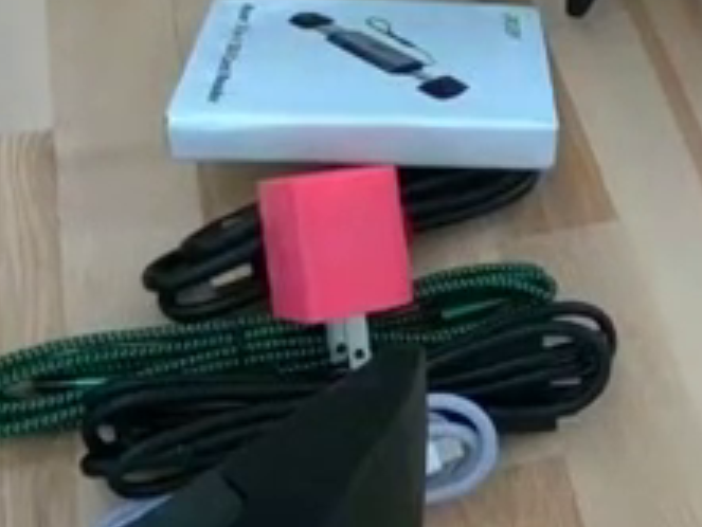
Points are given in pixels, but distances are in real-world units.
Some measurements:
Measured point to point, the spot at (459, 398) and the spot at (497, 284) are 46 mm apart.
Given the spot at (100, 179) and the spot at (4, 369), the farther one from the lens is the spot at (100, 179).
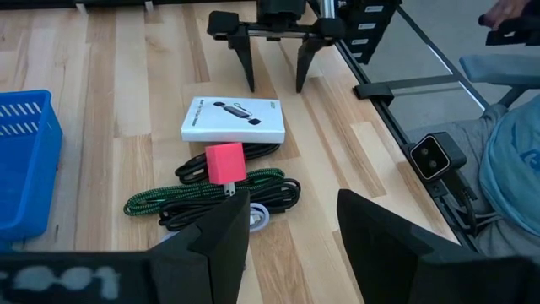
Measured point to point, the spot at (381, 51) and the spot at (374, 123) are 1923 mm apart.
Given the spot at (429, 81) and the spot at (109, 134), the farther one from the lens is the spot at (429, 81).
